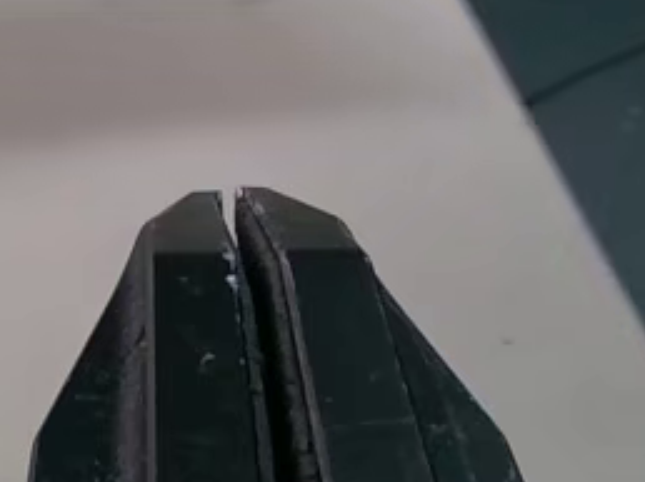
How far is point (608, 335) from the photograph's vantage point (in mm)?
257

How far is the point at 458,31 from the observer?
0.336 metres

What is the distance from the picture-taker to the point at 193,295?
0.073 metres

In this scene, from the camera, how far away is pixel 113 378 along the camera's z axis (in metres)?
0.069

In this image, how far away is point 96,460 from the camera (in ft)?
0.209

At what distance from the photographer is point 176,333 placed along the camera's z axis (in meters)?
0.070

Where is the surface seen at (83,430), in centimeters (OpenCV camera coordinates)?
(-1.6, 1.3, 6.6)

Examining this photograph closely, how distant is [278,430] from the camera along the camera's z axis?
6.8 cm

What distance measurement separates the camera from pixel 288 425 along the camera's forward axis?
67 mm

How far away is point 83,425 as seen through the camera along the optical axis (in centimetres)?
6.6
